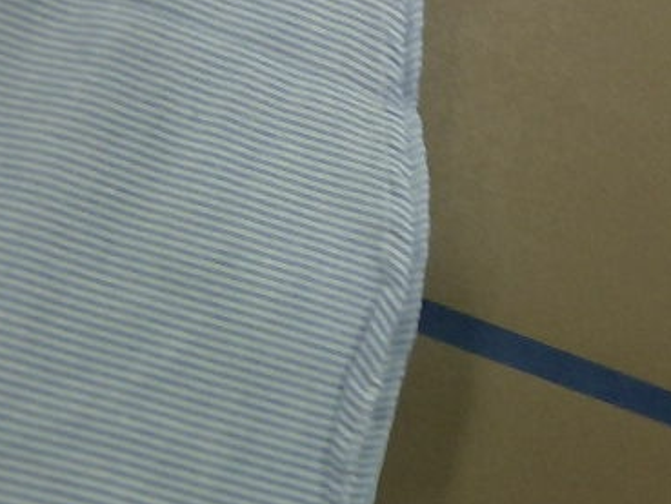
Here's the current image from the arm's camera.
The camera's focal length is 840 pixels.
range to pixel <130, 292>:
209 millimeters
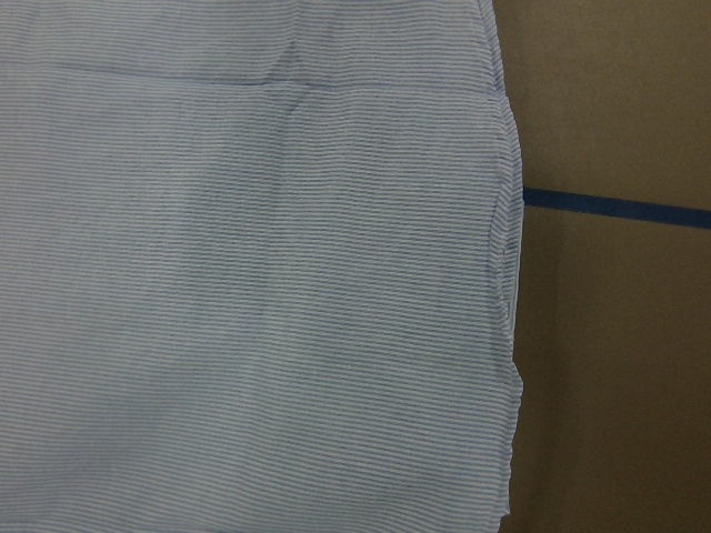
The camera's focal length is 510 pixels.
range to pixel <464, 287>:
266 millimeters
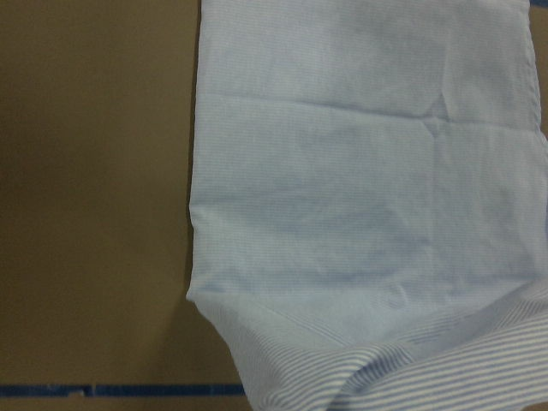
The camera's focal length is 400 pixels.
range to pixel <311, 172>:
354 millimeters
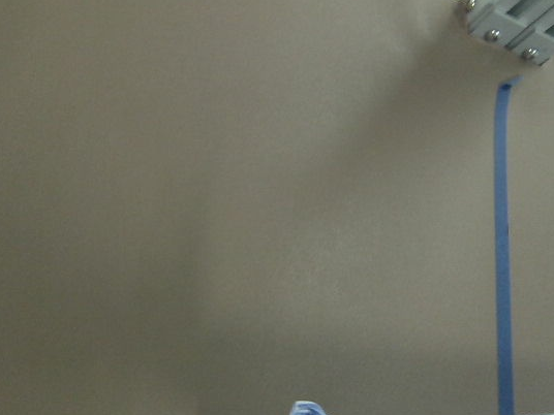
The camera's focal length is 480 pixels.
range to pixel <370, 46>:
296 millimeters
